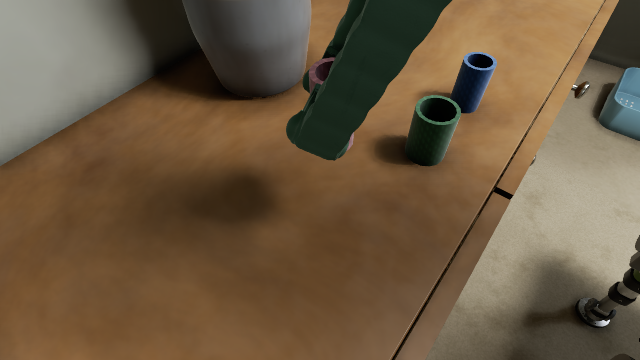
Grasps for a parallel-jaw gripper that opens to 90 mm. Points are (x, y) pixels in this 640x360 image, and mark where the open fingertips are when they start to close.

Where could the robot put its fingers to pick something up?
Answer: [[400, 123], [462, 139]]

